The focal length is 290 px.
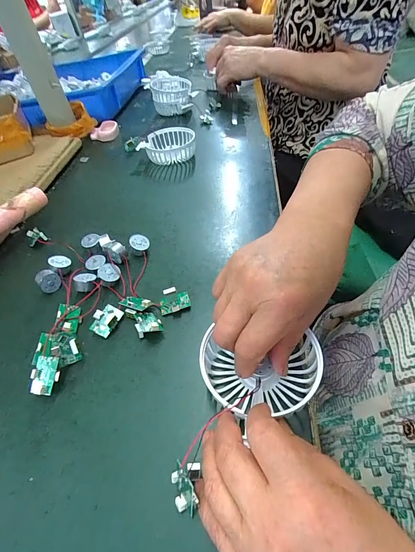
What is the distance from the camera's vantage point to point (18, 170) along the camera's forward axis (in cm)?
48.4

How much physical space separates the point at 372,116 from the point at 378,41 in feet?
1.10

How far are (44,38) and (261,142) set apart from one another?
147.9cm

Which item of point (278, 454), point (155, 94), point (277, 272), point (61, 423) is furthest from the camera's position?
point (155, 94)

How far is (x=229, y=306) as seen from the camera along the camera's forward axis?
0.20 m

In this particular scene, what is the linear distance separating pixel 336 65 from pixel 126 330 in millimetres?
592

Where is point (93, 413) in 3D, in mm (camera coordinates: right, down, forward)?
(-93, 113, 237)

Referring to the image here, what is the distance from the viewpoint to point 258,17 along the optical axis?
0.89 meters

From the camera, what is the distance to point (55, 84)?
1.709 ft

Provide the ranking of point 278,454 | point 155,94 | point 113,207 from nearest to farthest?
1. point 278,454
2. point 113,207
3. point 155,94

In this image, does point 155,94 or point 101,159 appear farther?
point 155,94

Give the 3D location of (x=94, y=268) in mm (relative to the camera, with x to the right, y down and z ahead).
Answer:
(-130, -8, 333)

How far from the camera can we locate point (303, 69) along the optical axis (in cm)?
55.7

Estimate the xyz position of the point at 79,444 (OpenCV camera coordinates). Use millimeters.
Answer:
(-98, 130, 223)

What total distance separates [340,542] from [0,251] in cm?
44.5

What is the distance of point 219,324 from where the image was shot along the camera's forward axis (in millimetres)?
207

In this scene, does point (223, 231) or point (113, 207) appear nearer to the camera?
point (223, 231)

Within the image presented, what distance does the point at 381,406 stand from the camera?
0.25 metres

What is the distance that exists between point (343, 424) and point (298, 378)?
0.346 feet

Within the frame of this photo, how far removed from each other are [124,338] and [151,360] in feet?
0.12

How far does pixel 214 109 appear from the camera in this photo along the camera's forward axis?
0.64m

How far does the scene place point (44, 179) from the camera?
18.54 inches
